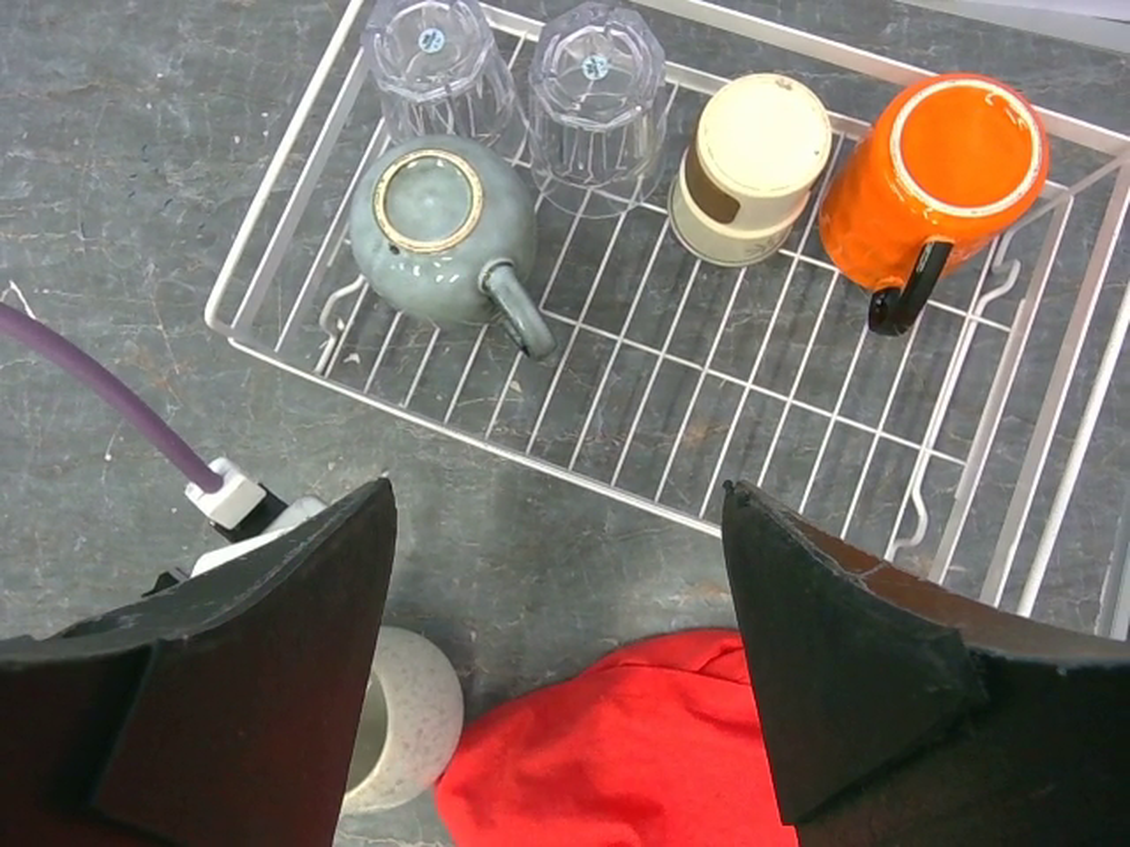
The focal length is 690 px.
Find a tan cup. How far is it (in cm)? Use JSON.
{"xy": [753, 142], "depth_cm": 33.2}
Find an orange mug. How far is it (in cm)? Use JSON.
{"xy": [936, 168], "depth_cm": 32.3}
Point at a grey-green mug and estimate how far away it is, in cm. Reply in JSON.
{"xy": [442, 212], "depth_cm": 33.1}
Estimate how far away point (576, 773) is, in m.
0.386
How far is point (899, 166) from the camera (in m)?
0.324
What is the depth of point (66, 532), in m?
0.456
